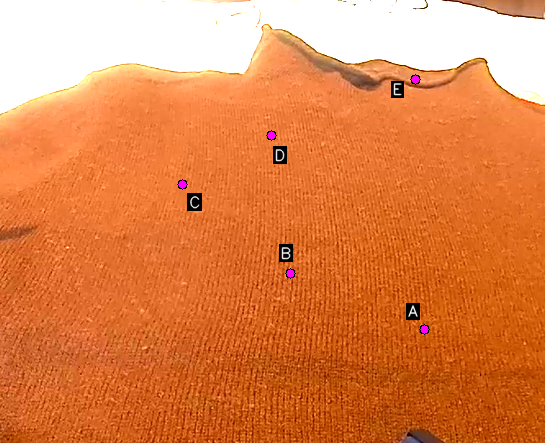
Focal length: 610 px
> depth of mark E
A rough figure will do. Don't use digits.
thirty-nine centimetres
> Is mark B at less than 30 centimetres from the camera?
yep
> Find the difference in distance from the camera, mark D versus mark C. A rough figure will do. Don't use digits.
five centimetres
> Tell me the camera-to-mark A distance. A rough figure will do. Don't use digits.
eighteen centimetres
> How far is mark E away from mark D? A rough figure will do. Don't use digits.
fifteen centimetres
